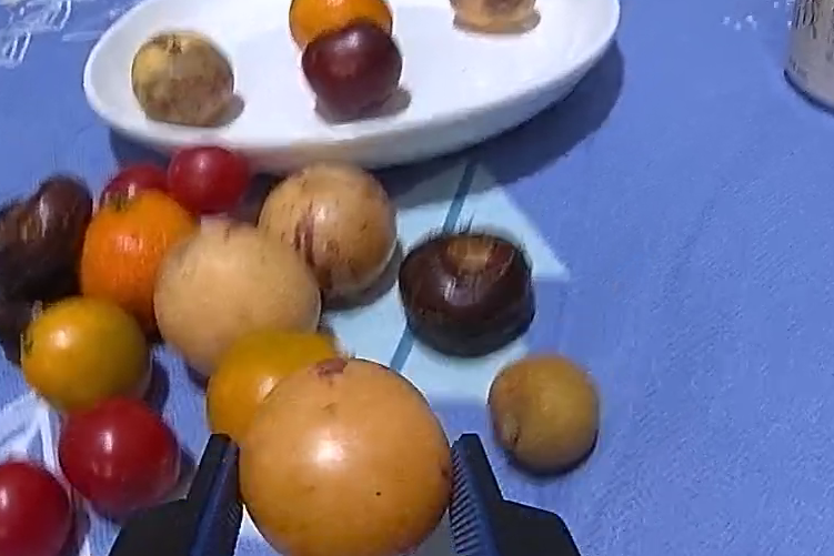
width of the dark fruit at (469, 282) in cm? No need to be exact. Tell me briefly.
The width of the dark fruit at (469, 282) is 4 centimeters.
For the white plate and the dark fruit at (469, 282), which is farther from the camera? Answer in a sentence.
Of the pair the white plate and the dark fruit at (469, 282), the one farther out is the white plate.
